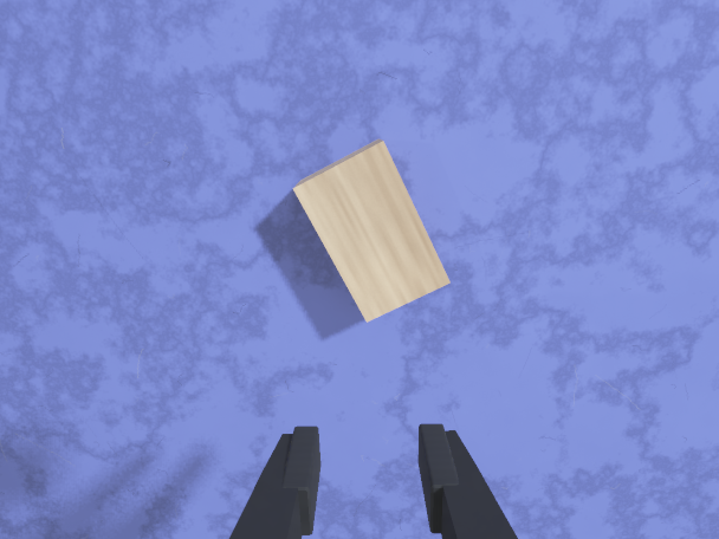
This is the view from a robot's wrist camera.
Question: What distance separates the block at (371,231) from the camera? Roughly is fine.
Answer: 22cm, roughly.

Question: what is distance between the block at (371,231) and point (49,91)
Roughly is fine.
Answer: Around 18cm, point to point.

Question: does point (49,91) sit further than 11cm away from the lens
Yes or no?
Answer: Yes.

Question: Is the separation between point (79,134) and the camera under 50cm? Yes or no?
Answer: Yes.

Question: Of point (321,47) and point (616,521), which is a longer way from the camera?
Answer: It would be point (616,521).

Question: point (672,279) further than 40cm from cam
Yes or no?
Answer: No.

